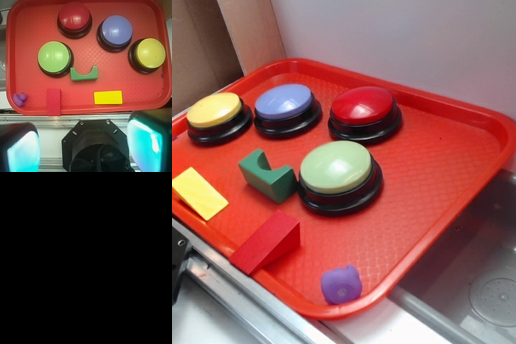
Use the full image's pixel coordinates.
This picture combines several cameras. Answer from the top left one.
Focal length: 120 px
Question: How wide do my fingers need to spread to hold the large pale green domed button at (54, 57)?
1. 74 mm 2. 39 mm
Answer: 1

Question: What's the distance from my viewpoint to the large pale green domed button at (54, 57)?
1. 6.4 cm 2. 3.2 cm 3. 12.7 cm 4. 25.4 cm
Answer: 4

